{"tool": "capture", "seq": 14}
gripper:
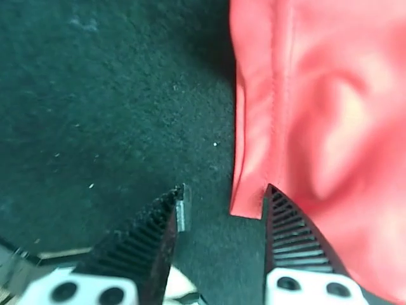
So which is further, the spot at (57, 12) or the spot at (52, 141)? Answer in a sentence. Of the spot at (57, 12) and the spot at (52, 141), the one sitting further away is the spot at (52, 141).
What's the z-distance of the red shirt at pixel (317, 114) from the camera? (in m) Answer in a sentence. The camera sees the red shirt at pixel (317, 114) at a depth of 0.120 meters.
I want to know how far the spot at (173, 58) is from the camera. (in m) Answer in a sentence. Seen from the camera, the spot at (173, 58) lies at a depth of 0.115 meters.
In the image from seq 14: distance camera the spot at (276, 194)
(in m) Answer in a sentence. The camera's distance to the spot at (276, 194) comes out to 0.123 meters.
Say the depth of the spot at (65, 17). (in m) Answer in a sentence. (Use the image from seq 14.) The distance between the lens and the spot at (65, 17) is 0.111 meters.
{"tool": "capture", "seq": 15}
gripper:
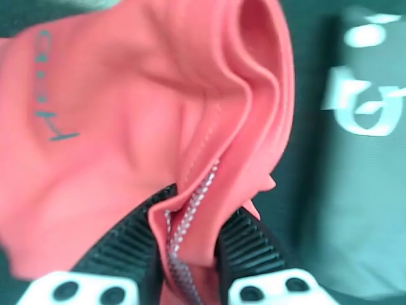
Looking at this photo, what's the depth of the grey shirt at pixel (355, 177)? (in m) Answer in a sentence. In this image, the depth of the grey shirt at pixel (355, 177) is roughly 0.151 meters.
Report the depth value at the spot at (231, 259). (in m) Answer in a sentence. The spot at (231, 259) has a depth from the camera of 0.089 meters.
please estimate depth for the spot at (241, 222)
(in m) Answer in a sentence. From the viewpoint of this photo, the spot at (241, 222) is 0.104 meters away.
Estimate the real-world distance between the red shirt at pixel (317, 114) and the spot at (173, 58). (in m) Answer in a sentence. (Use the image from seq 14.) The estimated distance from the spot at (173, 58) to the red shirt at pixel (317, 114) is 0.064 meters.
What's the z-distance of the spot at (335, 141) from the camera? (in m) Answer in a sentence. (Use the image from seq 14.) Measured from the camera, the spot at (335, 141) is 0.123 meters away.
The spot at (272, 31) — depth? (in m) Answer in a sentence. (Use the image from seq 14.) Measured from the camera, the spot at (272, 31) is 0.111 meters away.
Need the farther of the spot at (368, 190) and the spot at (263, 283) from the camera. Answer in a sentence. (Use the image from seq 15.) From the camera's viewpoint, the farther of the spot at (368, 190) and the spot at (263, 283) is the spot at (368, 190).
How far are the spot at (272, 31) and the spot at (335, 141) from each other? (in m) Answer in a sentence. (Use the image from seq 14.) Measured in 3D, the distance from the spot at (272, 31) to the spot at (335, 141) is 0.053 meters.
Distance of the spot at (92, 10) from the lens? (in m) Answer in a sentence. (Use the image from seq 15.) In camera coordinates, the spot at (92, 10) has a depth of 0.148 meters.
